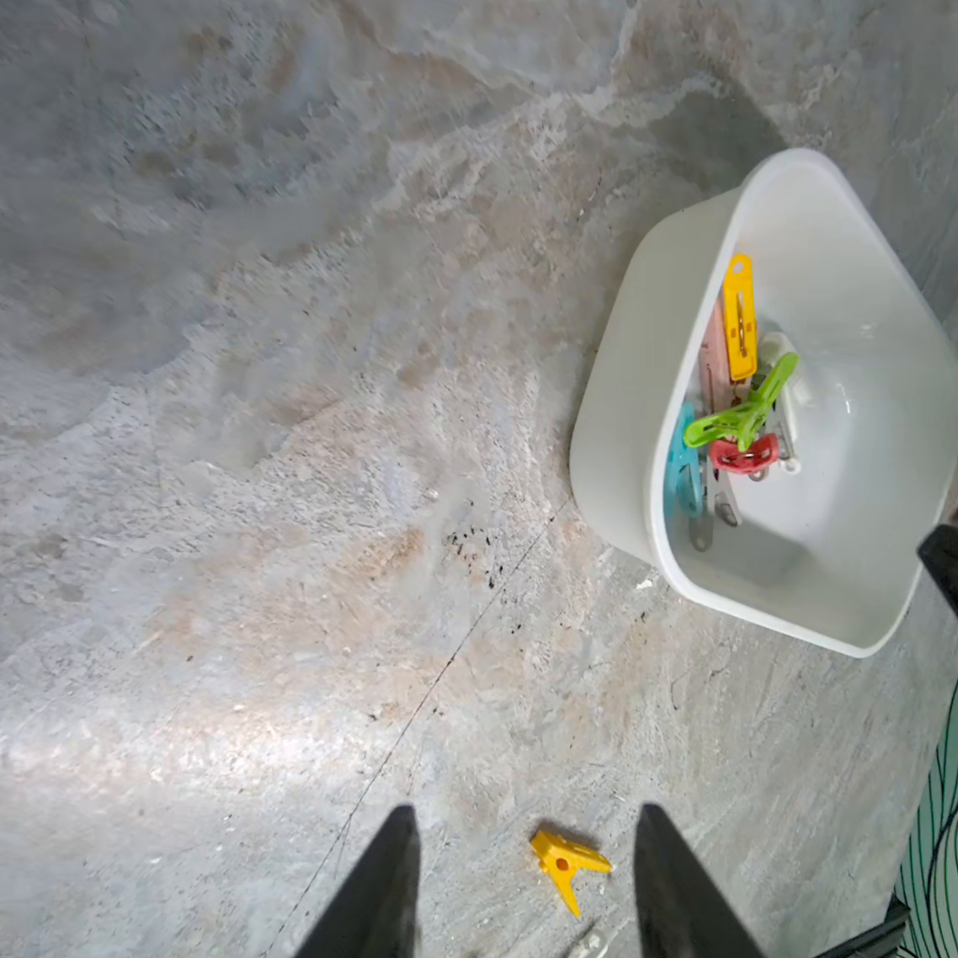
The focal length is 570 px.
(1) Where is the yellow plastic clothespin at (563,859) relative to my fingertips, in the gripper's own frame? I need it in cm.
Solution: right: 1.8; down: 18.6; forward: 11.5
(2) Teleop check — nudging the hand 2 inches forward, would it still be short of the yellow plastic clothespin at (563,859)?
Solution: Yep
